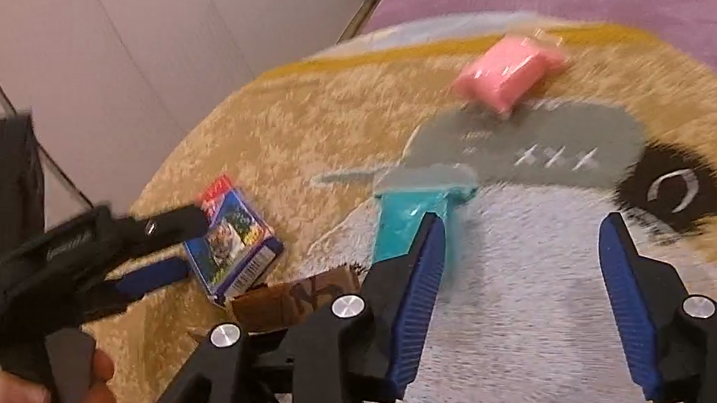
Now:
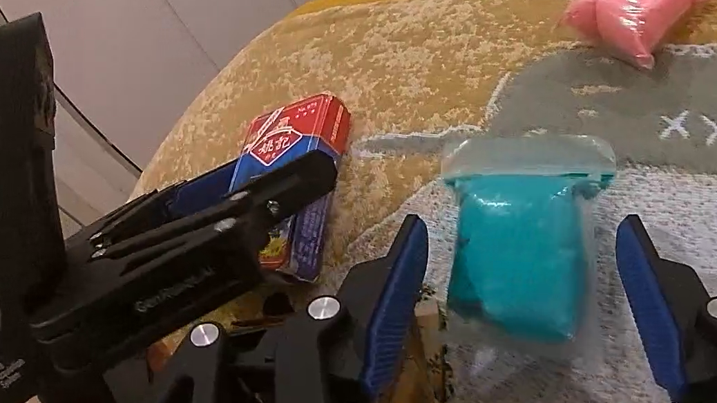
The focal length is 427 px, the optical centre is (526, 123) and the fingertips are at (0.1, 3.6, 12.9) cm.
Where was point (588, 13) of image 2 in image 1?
[470, 82]
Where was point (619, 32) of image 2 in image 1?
[489, 95]
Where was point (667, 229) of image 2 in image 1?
[514, 221]
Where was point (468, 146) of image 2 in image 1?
[389, 176]
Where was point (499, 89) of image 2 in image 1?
[412, 137]
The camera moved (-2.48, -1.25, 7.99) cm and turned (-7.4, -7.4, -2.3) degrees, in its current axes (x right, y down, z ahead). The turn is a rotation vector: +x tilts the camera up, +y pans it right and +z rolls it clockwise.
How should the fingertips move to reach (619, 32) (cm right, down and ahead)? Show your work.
Match in image 1: (489, 95)
Lens distortion: small
With the camera's turn undone = (489, 95) rotated by (7.4, 7.4, 2.3) degrees = (546, 39)
Shift in x = 546 − 619 = -73 px
Pixels from centre = 546 − 526 = 20 px
Depth = (focal length × move right − pixels from centre × move ahead) ÷ shift = (427 × (-2.48) − 20 × 7.99) ÷ (-73) = (-1058.96 − 159.8) ÷ (-73) = -1218.76 ÷ (-73) = 16.7 cm
Right of the camera ≈ 3.8 cm
Down from the camera ≈ -3.7 cm
Offset = (right, down, depth) − fingertips = (3.8, -3.7, 16.7) − (0.1, 3.6, 12.9) = (3.7, -7.3, 3.8) cm
Between the fingers? no
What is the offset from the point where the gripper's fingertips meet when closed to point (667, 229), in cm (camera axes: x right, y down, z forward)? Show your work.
Match in image 1: (514, 221)
Lens distortion: too large to triangulate
Estimated depth ≈ 12.7 cm
Right of the camera ≈ 4.5 cm
Down from the camera ≈ 3.3 cm
Offset = (right, down, depth) − fingertips = (4.5, 3.3, 12.7) − (0.1, 3.6, 12.9) = (4.4, -0.3, -0.2) cm
Between the fingers? maybe
